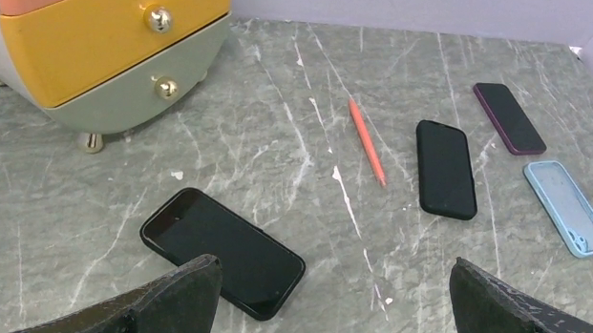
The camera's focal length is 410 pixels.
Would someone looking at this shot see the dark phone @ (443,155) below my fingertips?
No.
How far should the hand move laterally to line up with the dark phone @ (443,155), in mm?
Laterally, the dark phone @ (443,155) lies away from the gripper tips by 127 millimetres right.
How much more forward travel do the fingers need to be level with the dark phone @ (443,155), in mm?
Ignoring sideways offset, the dark phone @ (443,155) is ahead of the fingertips along the approach axis by 336 millimetres.
